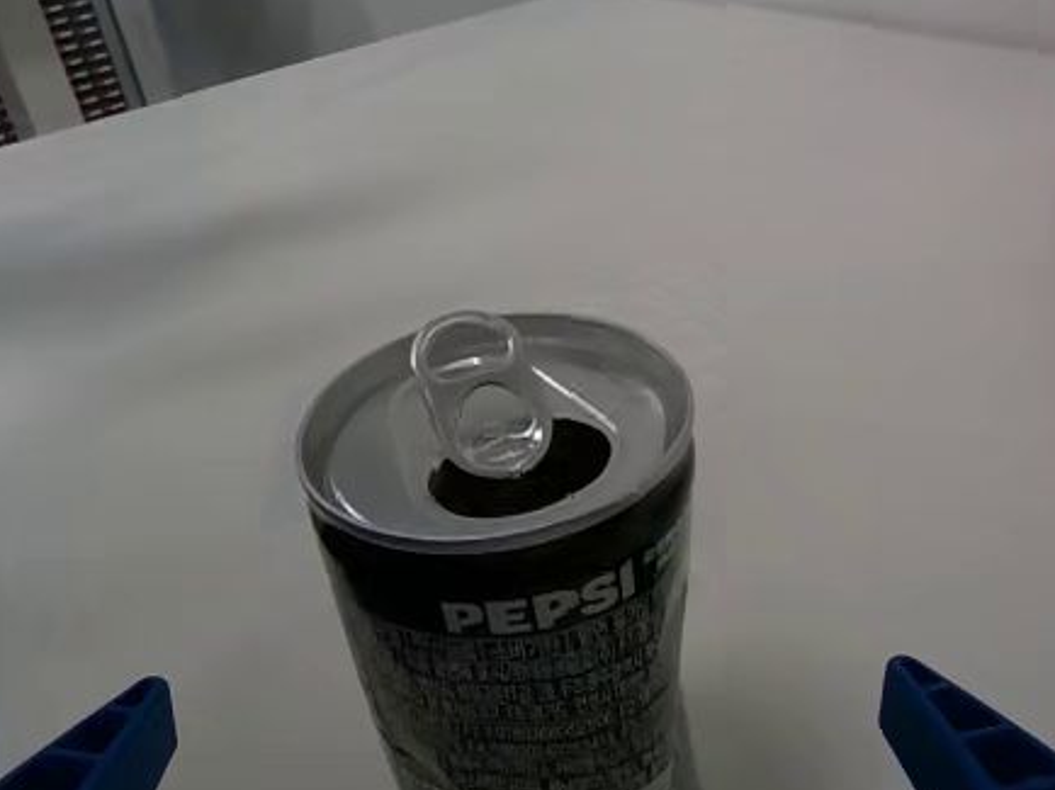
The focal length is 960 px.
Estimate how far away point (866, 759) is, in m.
0.189
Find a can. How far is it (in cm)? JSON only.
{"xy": [521, 662], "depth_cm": 11.2}
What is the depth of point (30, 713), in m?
0.229
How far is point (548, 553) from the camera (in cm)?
10.4
